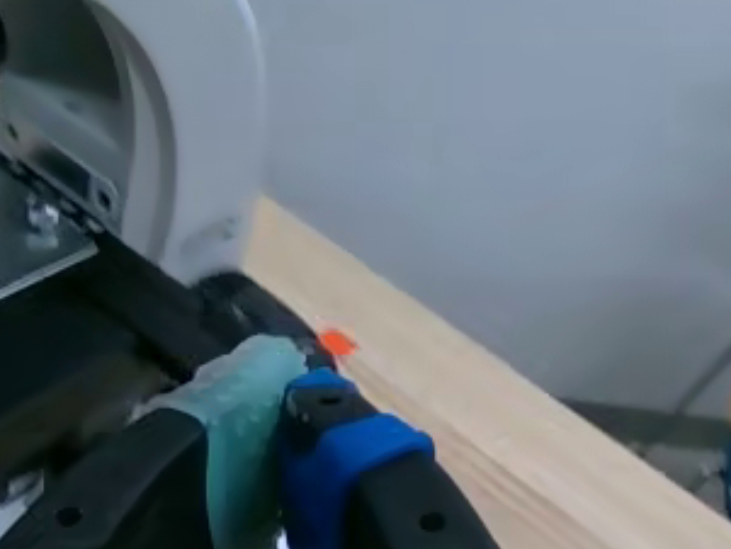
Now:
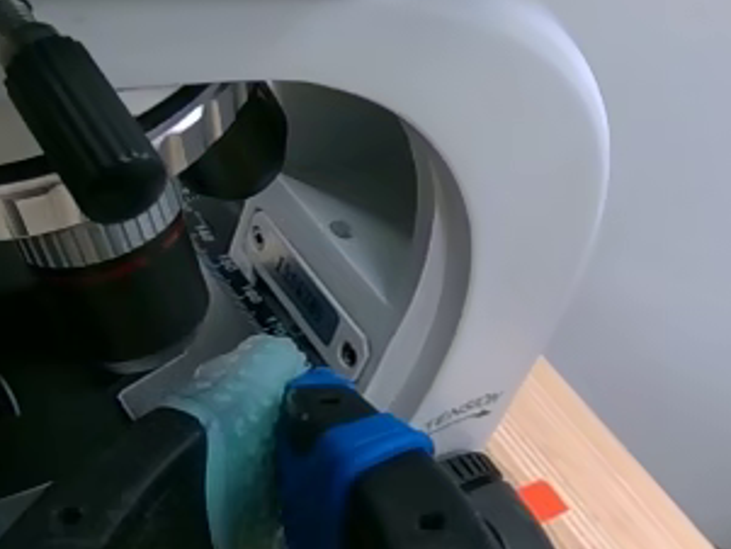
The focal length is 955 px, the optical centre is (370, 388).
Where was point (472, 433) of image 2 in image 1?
[224, 254]
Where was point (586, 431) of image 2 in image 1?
[361, 283]
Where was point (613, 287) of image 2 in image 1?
[384, 177]
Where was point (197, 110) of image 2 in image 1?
out of view
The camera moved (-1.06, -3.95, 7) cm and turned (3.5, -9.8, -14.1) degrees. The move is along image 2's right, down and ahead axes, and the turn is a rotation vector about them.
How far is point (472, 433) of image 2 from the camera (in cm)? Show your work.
Same point in image 1: (224, 254)
Lens distortion: small
Without the rotation = (224, 254) rotated by (-3.5, 9.8, 14.1) degrees = (417, 302)
Parallax in y = 302 − 433 = -131 px
Pixels from centre = 302 − 388 = -86 px
Depth = (focal length × move down − pixels from centre × move ahead) / parallax = (955 × (-3.95) − (-86) × 7) / (-131) = (-3772.25 − (-602)) / (-131) = -3170.25 / (-131) = 24.2 cm
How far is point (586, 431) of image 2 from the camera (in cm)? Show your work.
Same point in image 1: (361, 283)
Lens distortion: small
Without the rotation = (361, 283) rotated by (-3.5, 9.8, 14.1) degrees = (543, 361)
Parallax in y = 361 − 431 = -70 px
Pixels from centre = 361 − 388 = -27 px
Depth = (focal length × move down − pixels from centre × move ahead) / parallax = (955 × (-3.95) − (-27) × 7) / (-70) = (-3772.25 − (-189)) / (-70) = -3583.25 / (-70) = 51.2 cm
